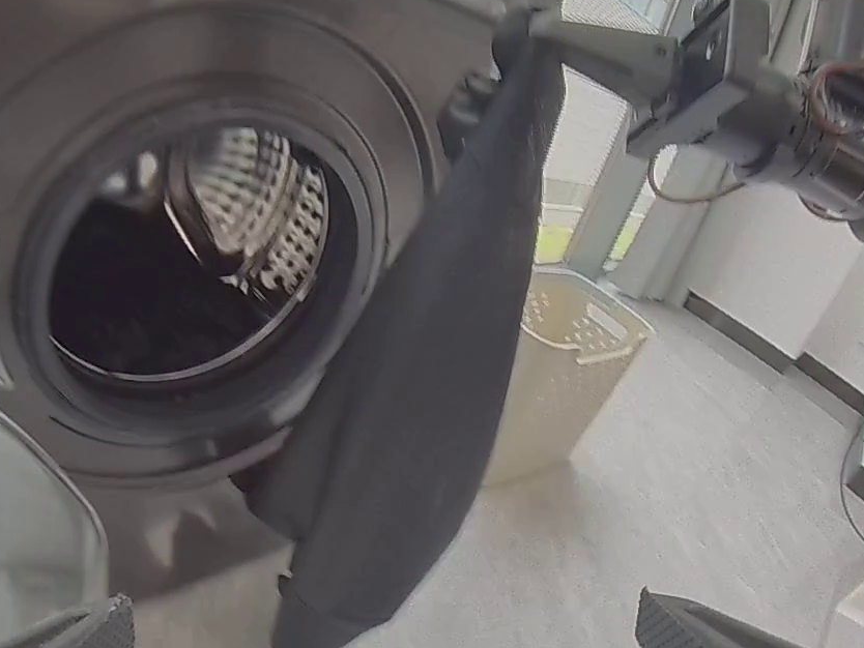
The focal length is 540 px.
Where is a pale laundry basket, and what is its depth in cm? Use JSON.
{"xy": [543, 419], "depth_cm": 95.1}
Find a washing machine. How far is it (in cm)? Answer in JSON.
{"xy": [170, 17], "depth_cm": 29.2}
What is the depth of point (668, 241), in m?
2.039
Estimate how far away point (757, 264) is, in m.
2.003
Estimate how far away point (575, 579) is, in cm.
87.3
